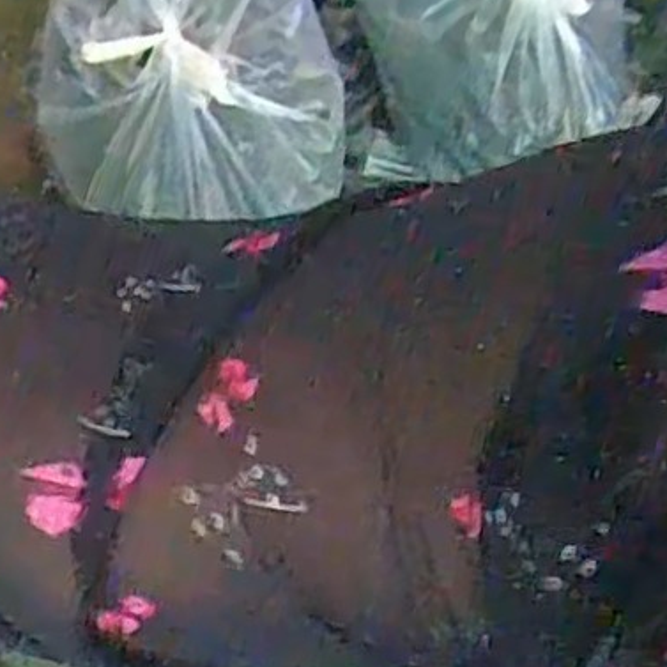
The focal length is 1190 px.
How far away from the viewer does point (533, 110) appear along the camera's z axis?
90.9 cm

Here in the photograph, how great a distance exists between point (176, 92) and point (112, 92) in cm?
7.7

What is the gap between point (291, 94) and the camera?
87.1 centimetres

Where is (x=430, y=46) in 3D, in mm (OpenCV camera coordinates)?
(74, -220, 915)

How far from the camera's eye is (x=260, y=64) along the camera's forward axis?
0.87 meters

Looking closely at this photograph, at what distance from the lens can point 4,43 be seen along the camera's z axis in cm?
125.2

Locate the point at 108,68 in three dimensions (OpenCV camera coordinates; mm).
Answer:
(-167, -197, 875)

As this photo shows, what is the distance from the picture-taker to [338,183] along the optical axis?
0.92 m

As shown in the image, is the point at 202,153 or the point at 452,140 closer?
the point at 202,153

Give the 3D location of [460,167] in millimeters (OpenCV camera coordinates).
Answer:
(102, -134, 963)

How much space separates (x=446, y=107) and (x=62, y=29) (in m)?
0.30

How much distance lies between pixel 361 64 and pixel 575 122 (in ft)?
0.58

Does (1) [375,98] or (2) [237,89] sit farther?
(1) [375,98]

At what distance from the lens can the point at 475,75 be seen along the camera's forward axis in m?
0.91

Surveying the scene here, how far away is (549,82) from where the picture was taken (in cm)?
90.9

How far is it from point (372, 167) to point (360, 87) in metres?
0.07

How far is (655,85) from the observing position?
1.05m

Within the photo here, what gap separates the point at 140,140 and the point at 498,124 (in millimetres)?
280

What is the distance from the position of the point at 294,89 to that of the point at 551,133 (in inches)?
8.17

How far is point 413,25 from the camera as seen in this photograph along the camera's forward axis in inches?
35.87

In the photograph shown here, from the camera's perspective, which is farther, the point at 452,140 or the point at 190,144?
the point at 452,140
